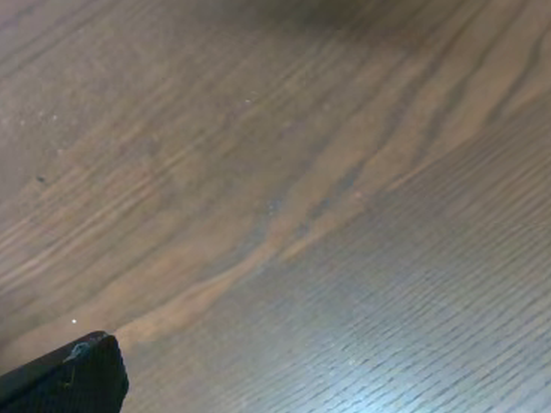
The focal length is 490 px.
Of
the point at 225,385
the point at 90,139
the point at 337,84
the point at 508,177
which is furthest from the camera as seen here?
the point at 90,139

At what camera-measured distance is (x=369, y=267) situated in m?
0.272

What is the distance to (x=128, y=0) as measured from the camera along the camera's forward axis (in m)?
0.310

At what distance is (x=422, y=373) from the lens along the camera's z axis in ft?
0.868

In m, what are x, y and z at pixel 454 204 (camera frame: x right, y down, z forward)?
(0.100, -0.001, 0.258)

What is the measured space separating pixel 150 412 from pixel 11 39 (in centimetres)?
24.9

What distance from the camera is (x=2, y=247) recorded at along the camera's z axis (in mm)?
336

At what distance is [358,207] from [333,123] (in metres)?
0.050

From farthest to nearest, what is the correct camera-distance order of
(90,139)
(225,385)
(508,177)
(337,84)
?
(90,139) → (225,385) → (337,84) → (508,177)

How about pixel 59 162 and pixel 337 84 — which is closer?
pixel 337 84

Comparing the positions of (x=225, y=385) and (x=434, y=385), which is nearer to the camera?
(x=434, y=385)

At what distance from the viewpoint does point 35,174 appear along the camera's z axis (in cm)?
32.8

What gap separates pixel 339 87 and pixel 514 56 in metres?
0.098

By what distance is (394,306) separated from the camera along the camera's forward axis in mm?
268

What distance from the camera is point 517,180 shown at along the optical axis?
249mm

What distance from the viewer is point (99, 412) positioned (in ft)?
0.314

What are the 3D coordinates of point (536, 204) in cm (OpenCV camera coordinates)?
(14.2, -0.1, 24.6)

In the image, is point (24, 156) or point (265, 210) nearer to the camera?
point (265, 210)

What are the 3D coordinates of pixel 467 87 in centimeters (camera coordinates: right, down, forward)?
(10.7, -6.6, 25.5)

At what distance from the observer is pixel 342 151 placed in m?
0.275

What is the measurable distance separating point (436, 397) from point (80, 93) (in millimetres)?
280

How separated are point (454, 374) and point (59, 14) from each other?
1.057 ft

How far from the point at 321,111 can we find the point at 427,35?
7.3cm
